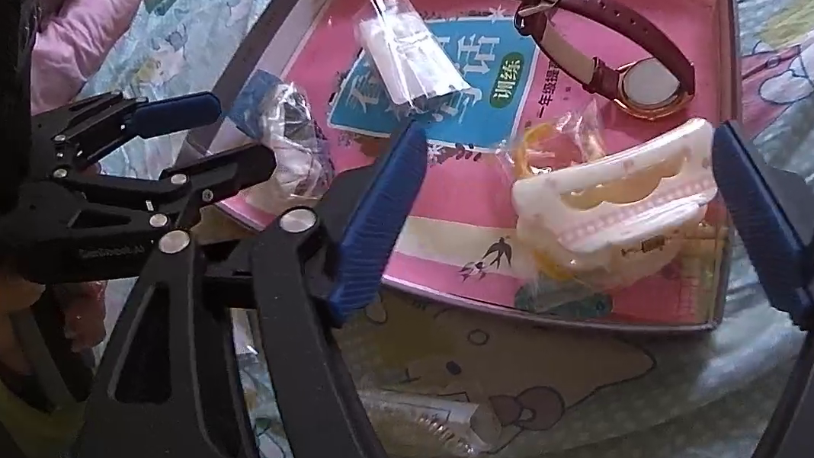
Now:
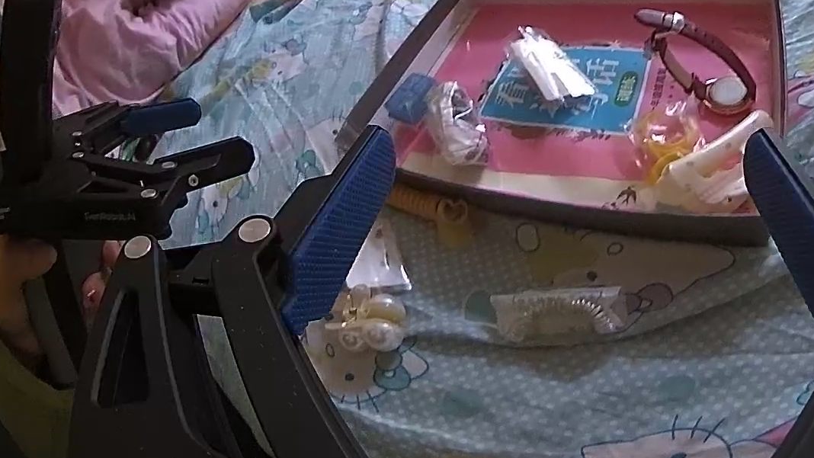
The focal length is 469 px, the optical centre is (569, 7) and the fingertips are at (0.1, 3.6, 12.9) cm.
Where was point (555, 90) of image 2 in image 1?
[404, 89]
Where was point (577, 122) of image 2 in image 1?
[439, 133]
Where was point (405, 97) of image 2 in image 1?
[245, 105]
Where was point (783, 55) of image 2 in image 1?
[734, 18]
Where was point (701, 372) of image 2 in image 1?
out of view
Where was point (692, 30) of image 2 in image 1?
out of view
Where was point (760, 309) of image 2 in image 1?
[693, 431]
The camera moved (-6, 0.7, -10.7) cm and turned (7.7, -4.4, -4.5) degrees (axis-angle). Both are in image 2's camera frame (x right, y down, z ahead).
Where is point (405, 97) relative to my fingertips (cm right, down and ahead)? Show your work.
Match in image 1: (245, 105)
Lens distortion: too large to triangulate
Depth by eye ≈ 35.1 cm
Right of the camera ≈ -13.0 cm
Down from the camera ≈ 7.1 cm
Offset = (right, down, depth) − fingertips = (-13.0, 7.1, 35.1) − (0.1, 3.6, 12.9) = (-13.1, 3.5, 22.2) cm
Is that point where the fingertips would close? no
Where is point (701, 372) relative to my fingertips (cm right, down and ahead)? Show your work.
Match in image 1: out of view, so can't triangulate
Depth by eye ≈ 16.9 cm
Right of the camera ≈ 6.4 cm
Down from the camera ≈ 17.7 cm
Offset = (right, down, depth) − fingertips = (6.4, 17.7, 16.9) − (0.1, 3.6, 12.9) = (6.3, 14.1, 4.0) cm
Is that point where the fingertips would close? no
